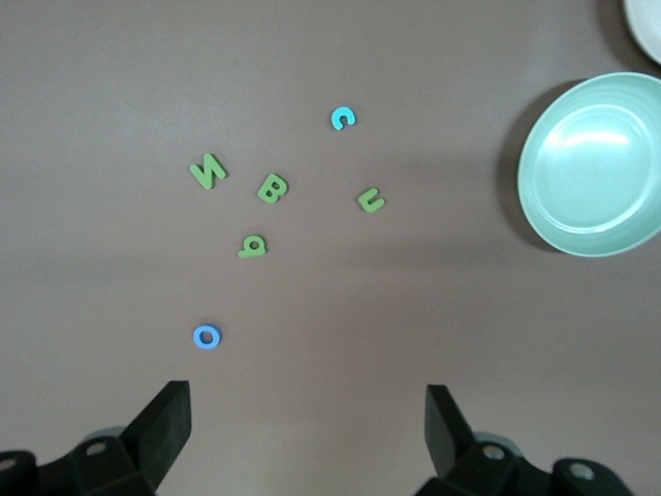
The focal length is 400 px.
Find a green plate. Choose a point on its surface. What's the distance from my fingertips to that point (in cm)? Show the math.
Where the fingertips would meet: at (308, 403), depth: about 16.4 cm
Green plate: at (594, 164), depth: about 45.6 cm
Forward = object depth - fingertip depth = 45.6 - 16.4 = 29.2 cm
Right of the fingertips: about 31.0 cm
Down from the fingertips: about -16.3 cm
Distance = sqrt(forward^2 + right^2 + down^2) = sqrt(29.2^2 + 31.0^2 + (-16.3)^2) = 45.6 cm
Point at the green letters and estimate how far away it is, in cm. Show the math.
Pixel: (274, 188)
Opposite edges: (262, 199), (282, 179)
Apparent span = sqrt((282 - 262)^2 + (199 - 179)^2) = 28 px
Real span: about 3.2 cm
Depth = focal length * real span / apparent span = 400 * 3.2 / 28 = 45.7 cm
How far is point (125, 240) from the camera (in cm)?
47.3
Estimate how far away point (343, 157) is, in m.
0.454
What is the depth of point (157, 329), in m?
0.503
